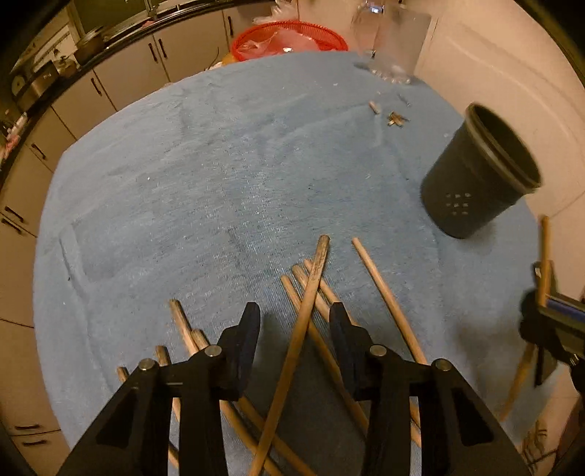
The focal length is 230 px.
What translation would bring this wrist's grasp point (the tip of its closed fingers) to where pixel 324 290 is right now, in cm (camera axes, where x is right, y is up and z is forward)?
(2.2, 0.8, 1.9)

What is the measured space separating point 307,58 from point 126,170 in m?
0.336

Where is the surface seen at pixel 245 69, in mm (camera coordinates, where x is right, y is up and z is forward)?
(-74, 286, 262)

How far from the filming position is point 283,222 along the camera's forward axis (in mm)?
168

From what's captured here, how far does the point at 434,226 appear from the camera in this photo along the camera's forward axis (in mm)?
170

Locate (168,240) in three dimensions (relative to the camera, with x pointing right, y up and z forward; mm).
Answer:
(-101, 9, 162)

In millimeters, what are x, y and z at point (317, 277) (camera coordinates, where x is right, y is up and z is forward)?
(17, -17, 150)

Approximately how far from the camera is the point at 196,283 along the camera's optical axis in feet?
0.496

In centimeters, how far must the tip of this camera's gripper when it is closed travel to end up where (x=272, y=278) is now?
3.1

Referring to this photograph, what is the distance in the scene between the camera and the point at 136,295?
146 mm

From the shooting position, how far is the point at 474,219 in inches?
5.41

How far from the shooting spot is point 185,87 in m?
0.250

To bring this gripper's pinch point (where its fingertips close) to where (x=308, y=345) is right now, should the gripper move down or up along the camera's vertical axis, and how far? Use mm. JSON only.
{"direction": "down", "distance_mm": 27}

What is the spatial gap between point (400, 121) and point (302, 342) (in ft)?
0.872

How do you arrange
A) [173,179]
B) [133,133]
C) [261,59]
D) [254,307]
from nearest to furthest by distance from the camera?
1. [254,307]
2. [173,179]
3. [133,133]
4. [261,59]

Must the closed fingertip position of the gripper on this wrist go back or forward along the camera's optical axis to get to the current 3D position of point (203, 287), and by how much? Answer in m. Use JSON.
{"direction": "forward", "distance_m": 0.020}

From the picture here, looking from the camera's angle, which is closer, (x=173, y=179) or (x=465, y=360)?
(x=465, y=360)

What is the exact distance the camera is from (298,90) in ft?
0.770

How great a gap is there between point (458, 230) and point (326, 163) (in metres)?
0.134

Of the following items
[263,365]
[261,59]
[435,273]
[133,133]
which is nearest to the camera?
[263,365]

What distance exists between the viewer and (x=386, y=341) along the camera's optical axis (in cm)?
13.9

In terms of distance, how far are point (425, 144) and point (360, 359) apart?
0.250 m

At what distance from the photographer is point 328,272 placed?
15.6 cm

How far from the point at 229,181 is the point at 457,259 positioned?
213 mm

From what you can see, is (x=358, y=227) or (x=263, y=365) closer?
(x=263, y=365)

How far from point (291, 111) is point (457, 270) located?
23.3 cm

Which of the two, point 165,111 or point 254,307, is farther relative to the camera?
point 165,111
